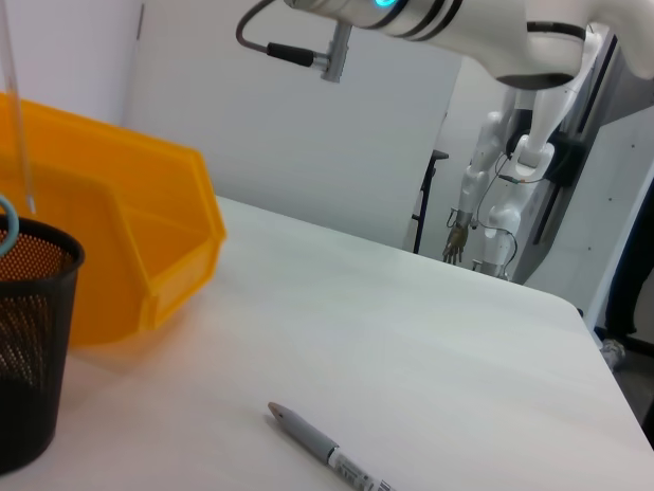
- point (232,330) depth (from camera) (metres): 0.501
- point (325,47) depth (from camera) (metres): 0.810
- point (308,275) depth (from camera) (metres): 0.652
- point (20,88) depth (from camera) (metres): 0.615
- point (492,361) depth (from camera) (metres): 0.571
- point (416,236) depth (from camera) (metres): 2.783
